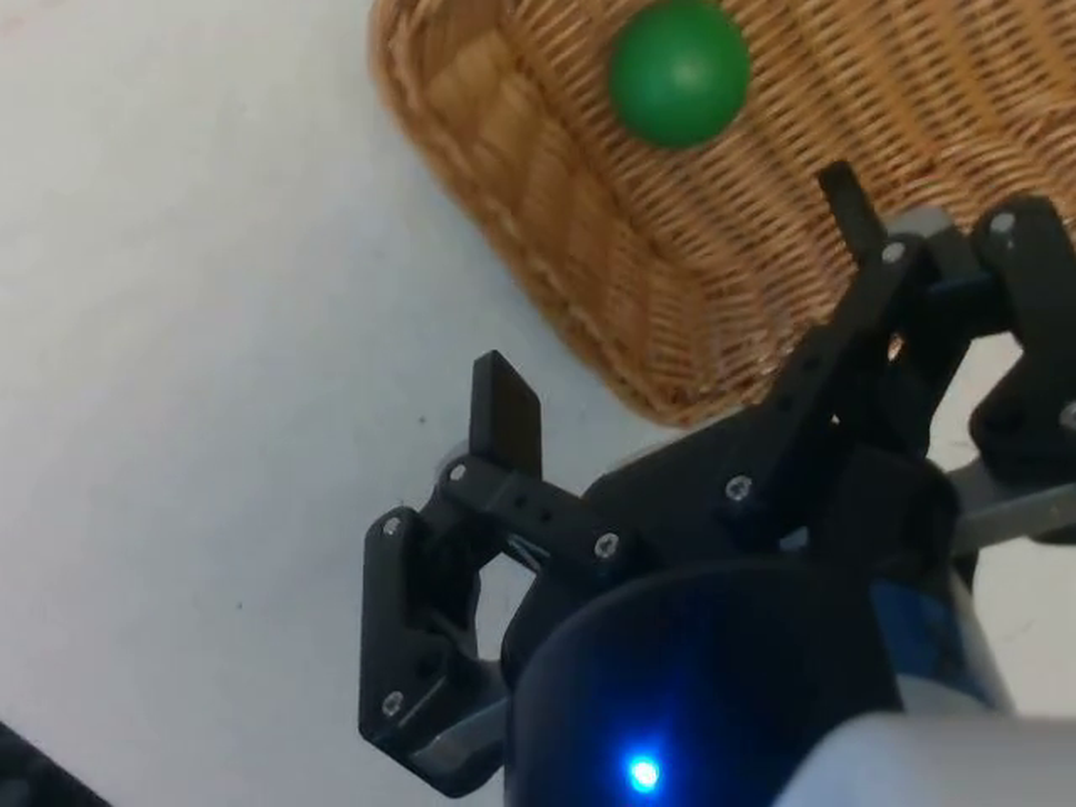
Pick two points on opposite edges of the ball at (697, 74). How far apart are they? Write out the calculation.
Actual size ≈ 4.5 cm
Endpoints: (609, 74), (750, 74)
Size in the image = 750 - 609 = 141 px
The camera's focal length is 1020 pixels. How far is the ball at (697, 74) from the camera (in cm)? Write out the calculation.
Depth = focal length * actual size / size in the image = 1020 * 4.5 / 141 = 32.6 cm
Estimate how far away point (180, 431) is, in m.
0.453
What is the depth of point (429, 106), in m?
0.296
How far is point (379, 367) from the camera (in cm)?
42.9
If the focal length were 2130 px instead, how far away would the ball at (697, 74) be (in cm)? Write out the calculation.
Depth = focal length * actual size / size in the image = 2130 * 4.5 / 141 = 68.0 cm
